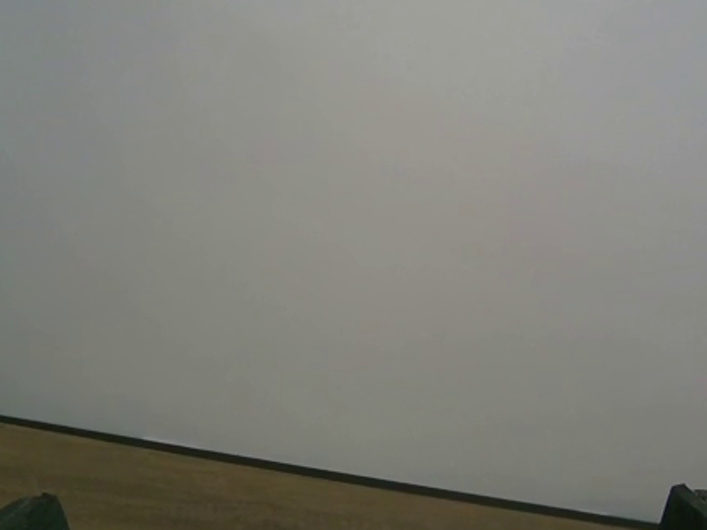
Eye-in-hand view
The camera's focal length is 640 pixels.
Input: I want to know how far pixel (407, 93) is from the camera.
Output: The depth is 55.4 cm.
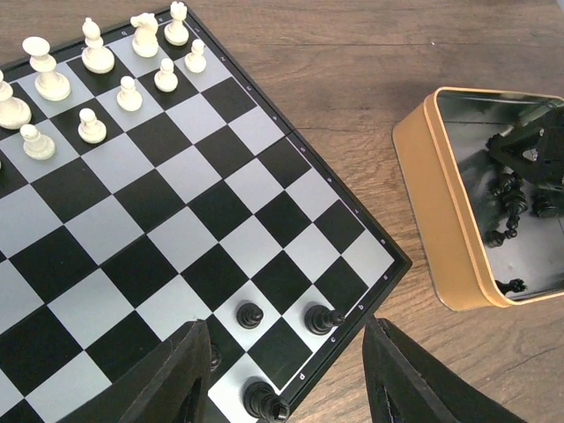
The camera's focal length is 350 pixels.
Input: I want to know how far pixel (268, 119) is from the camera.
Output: The depth is 27.0 cm.
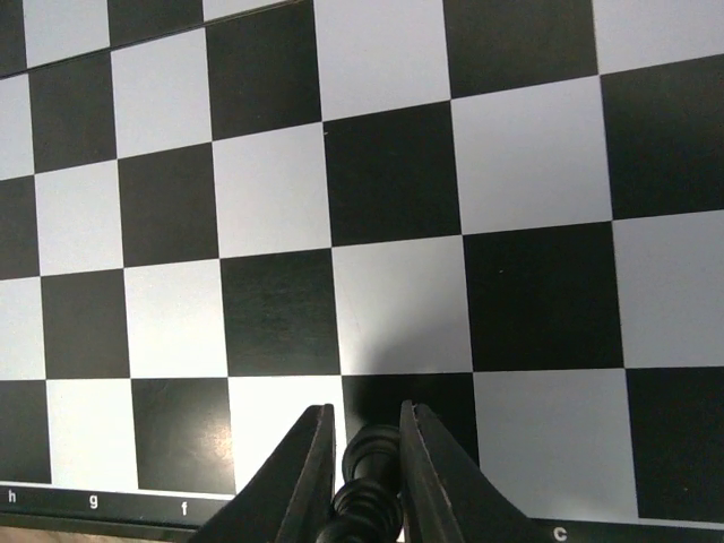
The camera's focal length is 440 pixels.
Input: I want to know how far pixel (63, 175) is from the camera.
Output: The depth is 13.2 cm.
